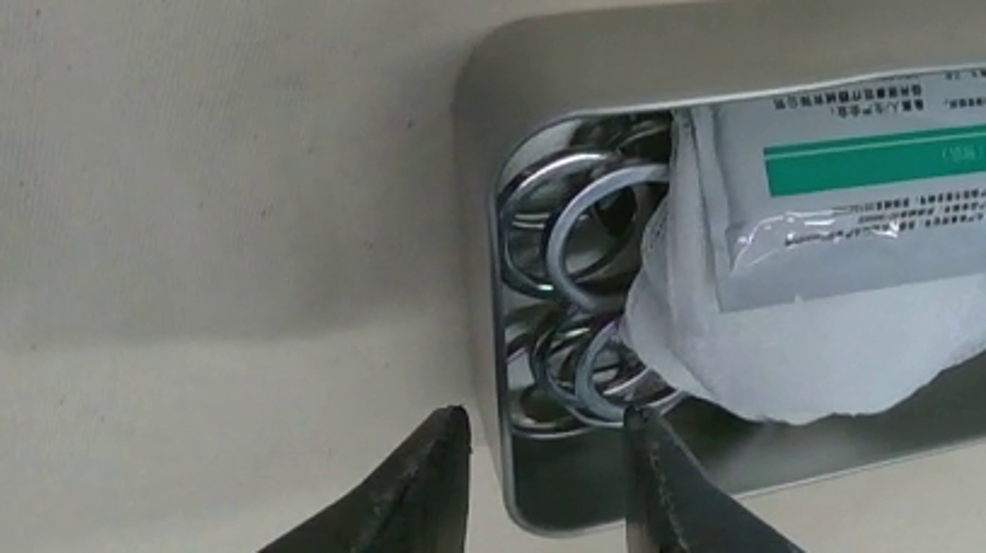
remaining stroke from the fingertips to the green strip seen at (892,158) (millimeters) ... 31
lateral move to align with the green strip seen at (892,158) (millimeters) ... 55 to the right
